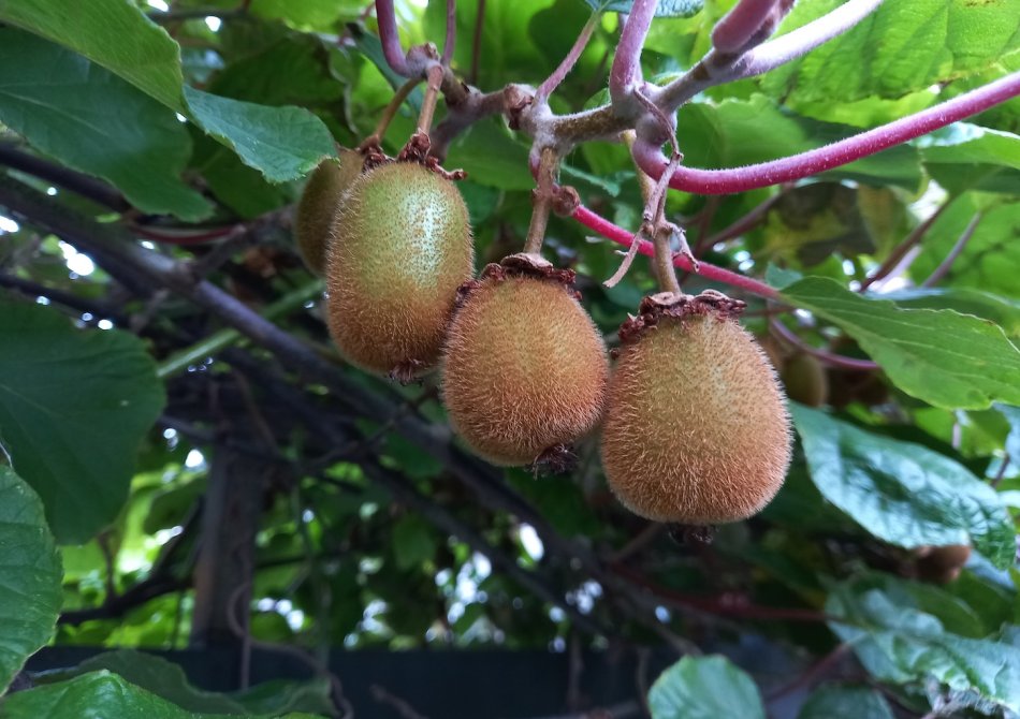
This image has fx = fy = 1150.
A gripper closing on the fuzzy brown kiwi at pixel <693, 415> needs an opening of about 4.8 centimeters.
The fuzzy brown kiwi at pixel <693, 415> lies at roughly 30.3 centimeters from the camera.
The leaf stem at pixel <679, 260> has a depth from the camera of 33.0 centimeters.
